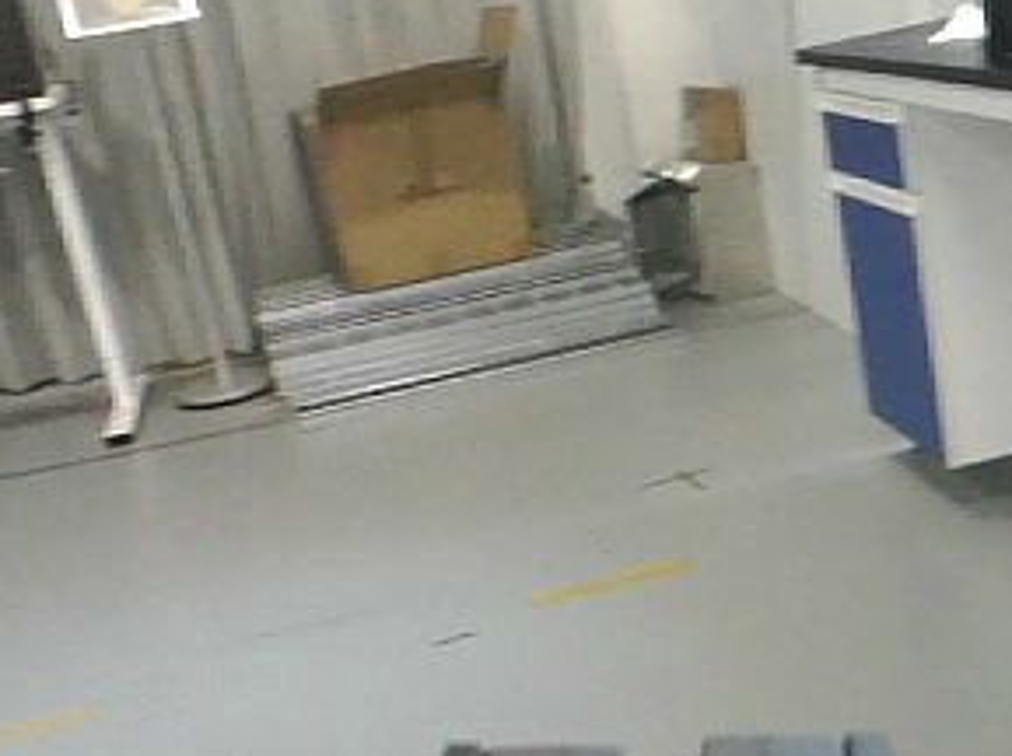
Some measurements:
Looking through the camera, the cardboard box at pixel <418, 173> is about 443.5 centimetres away.
